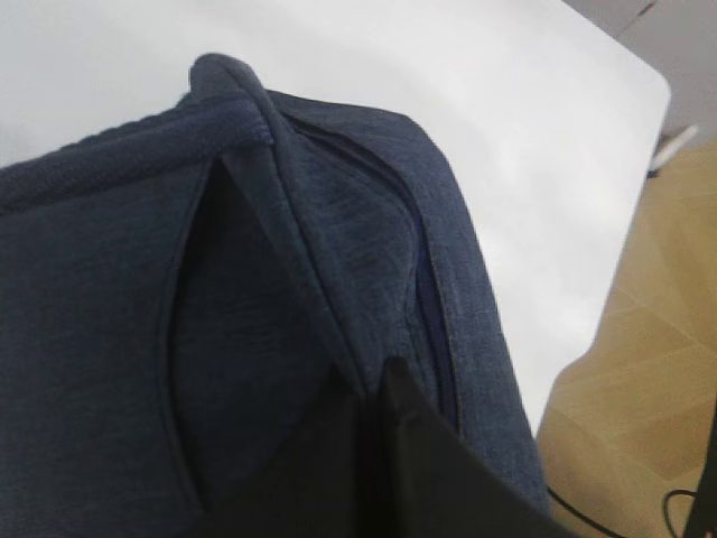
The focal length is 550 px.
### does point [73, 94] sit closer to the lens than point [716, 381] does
Yes.

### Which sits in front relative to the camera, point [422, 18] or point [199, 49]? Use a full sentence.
Between point [422, 18] and point [199, 49], the one closer to the camera is point [199, 49].

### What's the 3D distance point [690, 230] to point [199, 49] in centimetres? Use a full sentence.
From point [690, 230] to point [199, 49] it is 187.7 centimetres.

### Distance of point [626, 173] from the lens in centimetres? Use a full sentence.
Point [626, 173] lies at roughly 63.0 centimetres from the camera.

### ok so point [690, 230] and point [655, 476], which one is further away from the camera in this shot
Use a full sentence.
Depth comparison of point [690, 230] and point [655, 476]: the farther is point [690, 230].

